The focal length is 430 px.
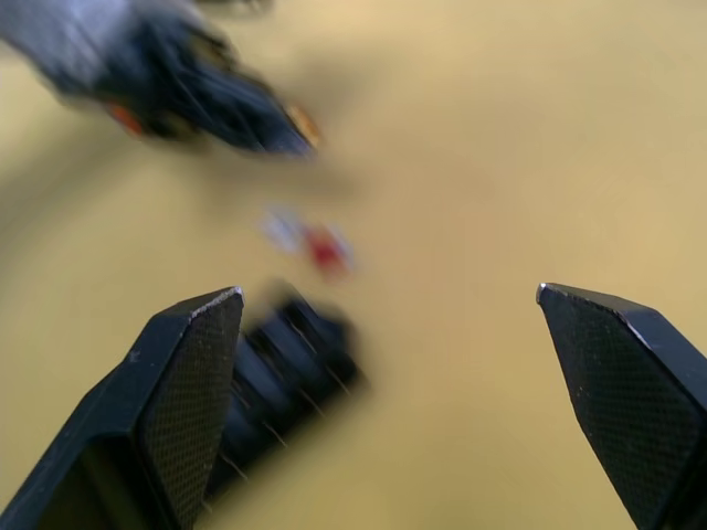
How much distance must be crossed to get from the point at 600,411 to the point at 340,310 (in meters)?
0.12

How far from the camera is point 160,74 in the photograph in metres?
0.21

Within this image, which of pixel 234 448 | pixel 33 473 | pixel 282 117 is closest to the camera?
pixel 33 473

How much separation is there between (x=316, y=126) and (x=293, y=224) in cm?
6.8

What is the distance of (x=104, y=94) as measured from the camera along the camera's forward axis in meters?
0.21

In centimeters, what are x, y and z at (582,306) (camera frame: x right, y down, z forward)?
(4.5, 0.9, 8.5)

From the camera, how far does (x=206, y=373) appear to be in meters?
0.08

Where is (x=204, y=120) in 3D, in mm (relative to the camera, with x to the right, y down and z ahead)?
(-74, -69, 214)

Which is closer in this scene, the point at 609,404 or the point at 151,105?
the point at 609,404

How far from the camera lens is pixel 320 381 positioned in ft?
0.55

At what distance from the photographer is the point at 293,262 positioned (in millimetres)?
207

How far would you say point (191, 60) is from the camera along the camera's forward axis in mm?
211

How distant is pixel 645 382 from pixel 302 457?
0.13 metres

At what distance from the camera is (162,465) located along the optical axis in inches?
2.42

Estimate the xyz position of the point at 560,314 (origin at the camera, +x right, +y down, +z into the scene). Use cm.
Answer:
(4.6, 1.2, 9.5)

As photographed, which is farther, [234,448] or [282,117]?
[282,117]

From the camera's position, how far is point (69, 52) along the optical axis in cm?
20.8

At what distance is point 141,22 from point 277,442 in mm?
204

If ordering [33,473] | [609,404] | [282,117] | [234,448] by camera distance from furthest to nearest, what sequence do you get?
[282,117]
[234,448]
[609,404]
[33,473]

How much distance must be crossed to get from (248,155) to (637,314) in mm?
215

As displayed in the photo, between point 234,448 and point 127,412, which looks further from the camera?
point 234,448

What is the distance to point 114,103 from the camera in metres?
0.22

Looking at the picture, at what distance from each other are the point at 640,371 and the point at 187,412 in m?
0.07
